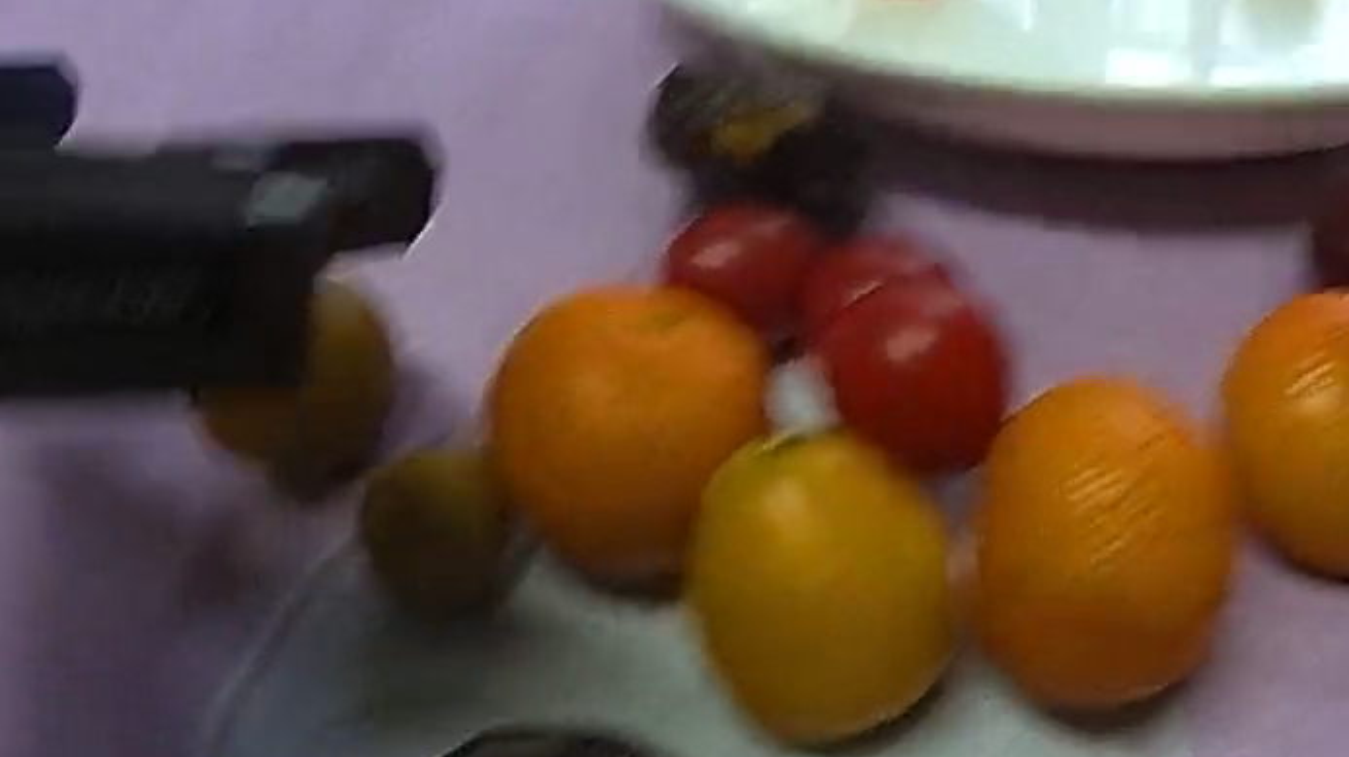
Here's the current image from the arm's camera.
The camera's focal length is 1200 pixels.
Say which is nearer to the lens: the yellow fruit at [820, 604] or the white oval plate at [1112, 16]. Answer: The yellow fruit is closer.
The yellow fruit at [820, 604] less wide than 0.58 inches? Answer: No.
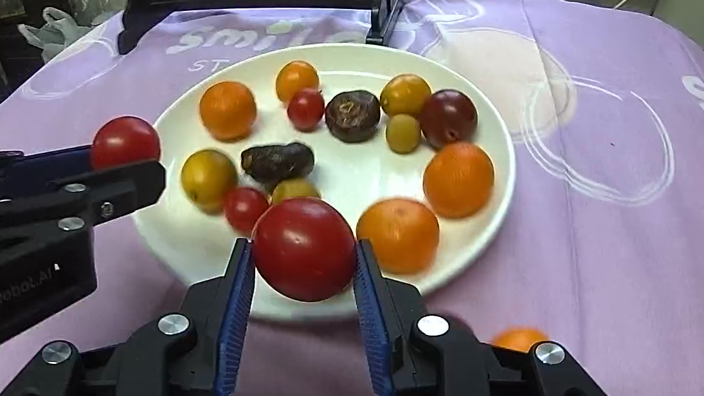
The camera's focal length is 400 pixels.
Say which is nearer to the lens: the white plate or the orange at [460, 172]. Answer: The orange is closer.
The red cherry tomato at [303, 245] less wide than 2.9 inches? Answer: Yes.
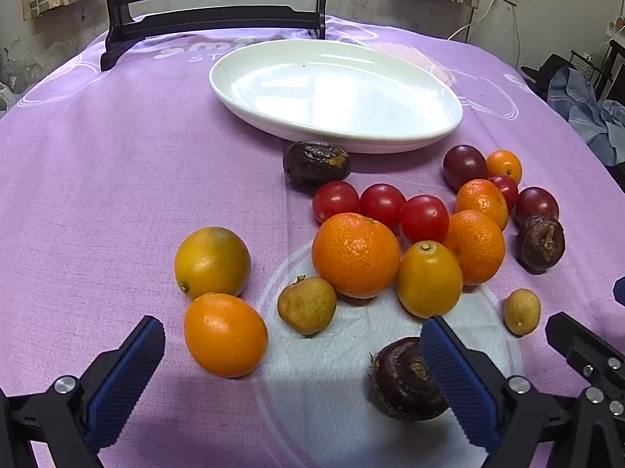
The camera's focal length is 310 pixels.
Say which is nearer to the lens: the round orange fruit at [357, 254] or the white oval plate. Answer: The round orange fruit is closer.
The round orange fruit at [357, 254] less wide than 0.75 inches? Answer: No.
